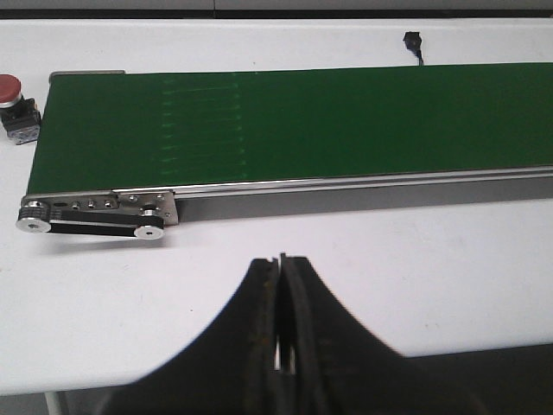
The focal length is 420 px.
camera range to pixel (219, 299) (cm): 41
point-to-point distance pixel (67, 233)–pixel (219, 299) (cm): 17
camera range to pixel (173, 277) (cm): 42
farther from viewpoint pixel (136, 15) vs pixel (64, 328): pixel (136, 15)
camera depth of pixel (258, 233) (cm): 45
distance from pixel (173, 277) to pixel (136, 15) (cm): 40
